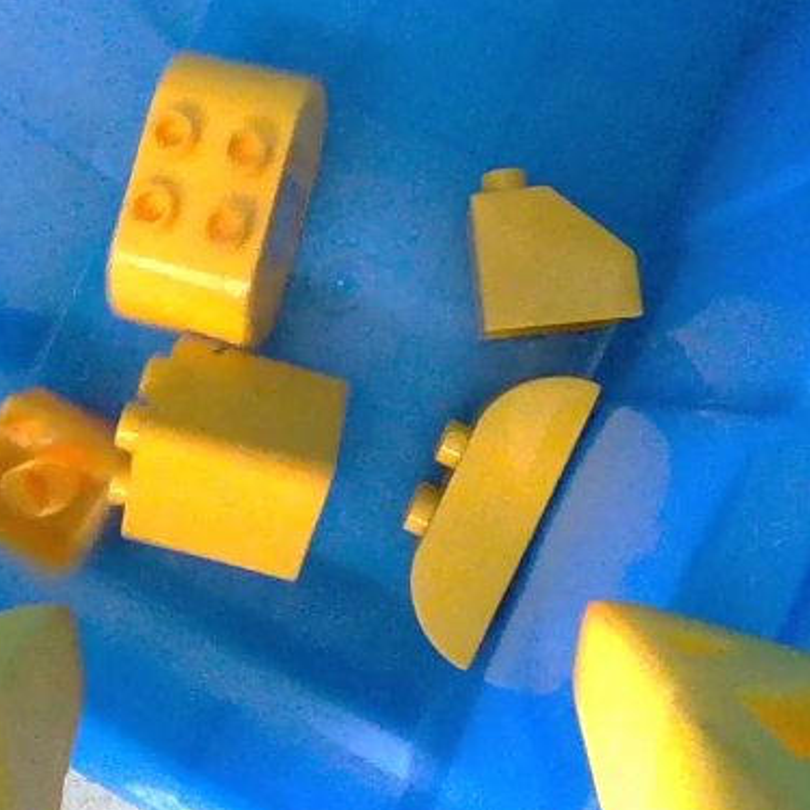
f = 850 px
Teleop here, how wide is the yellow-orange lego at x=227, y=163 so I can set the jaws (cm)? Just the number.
3.9
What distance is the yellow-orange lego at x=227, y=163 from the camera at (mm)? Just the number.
175
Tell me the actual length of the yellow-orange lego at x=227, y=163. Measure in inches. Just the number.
2.3
